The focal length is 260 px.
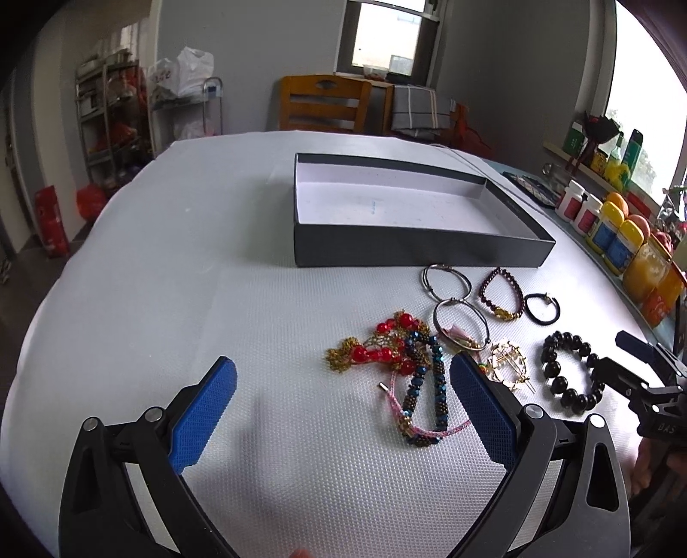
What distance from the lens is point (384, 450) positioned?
4.67 inches

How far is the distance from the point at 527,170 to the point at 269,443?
4.438 feet

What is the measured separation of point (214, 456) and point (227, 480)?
15 millimetres

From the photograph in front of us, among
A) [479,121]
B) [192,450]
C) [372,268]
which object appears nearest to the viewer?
[192,450]

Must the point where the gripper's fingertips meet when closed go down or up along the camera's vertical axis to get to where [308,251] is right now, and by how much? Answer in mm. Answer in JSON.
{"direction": "up", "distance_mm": 59}

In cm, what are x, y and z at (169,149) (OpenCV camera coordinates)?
(-37.4, -28.8, 42.3)

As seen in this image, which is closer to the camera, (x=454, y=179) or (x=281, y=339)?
(x=281, y=339)

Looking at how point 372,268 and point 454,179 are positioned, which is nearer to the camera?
point 372,268

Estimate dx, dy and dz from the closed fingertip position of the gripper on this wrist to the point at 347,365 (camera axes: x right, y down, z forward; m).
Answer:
(0.003, 0.015, 0.024)

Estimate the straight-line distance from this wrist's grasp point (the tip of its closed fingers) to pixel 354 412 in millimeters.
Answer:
37

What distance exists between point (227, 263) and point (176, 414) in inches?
6.18

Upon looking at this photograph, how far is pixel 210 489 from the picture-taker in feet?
0.292

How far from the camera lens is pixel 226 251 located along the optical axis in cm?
21.5

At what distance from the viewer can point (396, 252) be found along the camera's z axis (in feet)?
0.701

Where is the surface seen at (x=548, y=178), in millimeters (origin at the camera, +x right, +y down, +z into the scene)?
(677, -348, 628)

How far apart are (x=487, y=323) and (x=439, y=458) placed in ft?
0.392

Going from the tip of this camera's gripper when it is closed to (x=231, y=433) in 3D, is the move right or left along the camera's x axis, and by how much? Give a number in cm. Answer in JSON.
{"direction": "left", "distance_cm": 5.9}

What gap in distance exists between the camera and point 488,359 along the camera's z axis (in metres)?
0.156

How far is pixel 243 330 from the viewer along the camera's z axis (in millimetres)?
162

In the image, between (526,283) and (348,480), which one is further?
(526,283)

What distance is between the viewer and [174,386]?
0.125 m

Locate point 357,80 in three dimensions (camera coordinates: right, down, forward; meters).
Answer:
(0.062, -0.920, 0.942)

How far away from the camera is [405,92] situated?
3.150 feet

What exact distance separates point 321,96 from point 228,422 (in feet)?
4.307

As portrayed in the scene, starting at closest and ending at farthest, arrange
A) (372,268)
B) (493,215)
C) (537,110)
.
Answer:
1. (372,268)
2. (493,215)
3. (537,110)

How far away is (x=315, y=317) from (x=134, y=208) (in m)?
0.291

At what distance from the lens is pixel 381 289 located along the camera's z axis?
205mm
